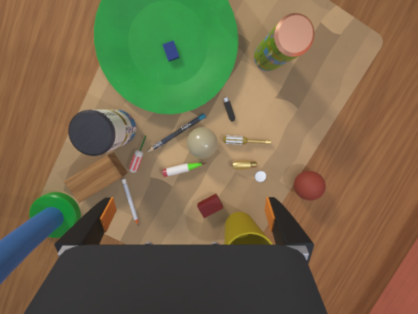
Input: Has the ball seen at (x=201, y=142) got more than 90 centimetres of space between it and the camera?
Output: no
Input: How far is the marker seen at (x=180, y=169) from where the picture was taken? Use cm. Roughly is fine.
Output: 46 centimetres
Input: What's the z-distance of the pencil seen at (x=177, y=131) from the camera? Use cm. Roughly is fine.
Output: 46 centimetres
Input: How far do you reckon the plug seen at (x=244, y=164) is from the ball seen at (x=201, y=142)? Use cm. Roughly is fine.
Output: 10 centimetres
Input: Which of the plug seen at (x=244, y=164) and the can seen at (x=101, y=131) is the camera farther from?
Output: the plug
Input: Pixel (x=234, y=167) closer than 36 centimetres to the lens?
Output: no
